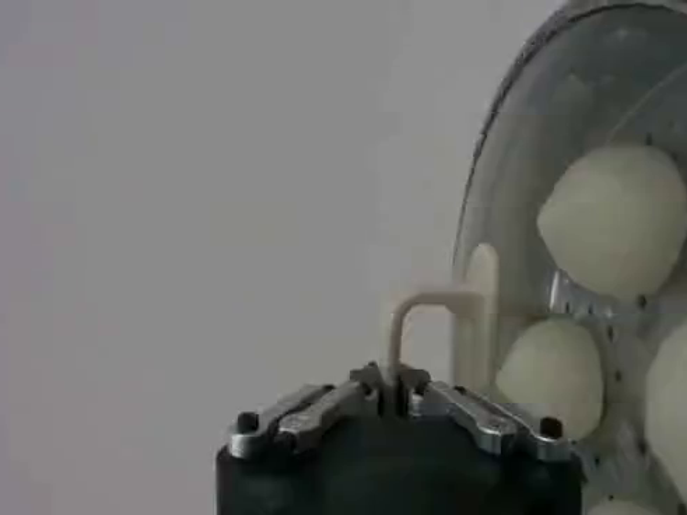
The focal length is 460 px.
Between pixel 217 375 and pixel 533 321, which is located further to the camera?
pixel 217 375

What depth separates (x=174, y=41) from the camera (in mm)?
493

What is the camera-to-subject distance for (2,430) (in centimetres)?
52.5

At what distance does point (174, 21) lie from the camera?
49.2 cm

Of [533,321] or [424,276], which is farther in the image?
[424,276]

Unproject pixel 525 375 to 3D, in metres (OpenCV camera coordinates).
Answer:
(0.113, 0.073, 0.279)

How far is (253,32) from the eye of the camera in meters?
0.492

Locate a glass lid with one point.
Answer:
(577, 126)

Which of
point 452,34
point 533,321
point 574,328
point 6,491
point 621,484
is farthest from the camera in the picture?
point 6,491

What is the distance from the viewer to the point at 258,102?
49.8cm

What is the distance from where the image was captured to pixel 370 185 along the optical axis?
19.91 inches

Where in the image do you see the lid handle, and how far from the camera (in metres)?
[428, 329], 0.522 metres

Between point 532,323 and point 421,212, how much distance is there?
226 mm

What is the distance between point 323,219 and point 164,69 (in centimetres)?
23.1

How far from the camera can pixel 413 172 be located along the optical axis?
50.4cm

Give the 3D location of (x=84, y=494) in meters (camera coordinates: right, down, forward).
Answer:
(-0.291, 0.267, 0.530)

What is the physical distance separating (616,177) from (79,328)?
0.531 m

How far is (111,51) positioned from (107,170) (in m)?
0.124

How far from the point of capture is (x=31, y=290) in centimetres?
51.4
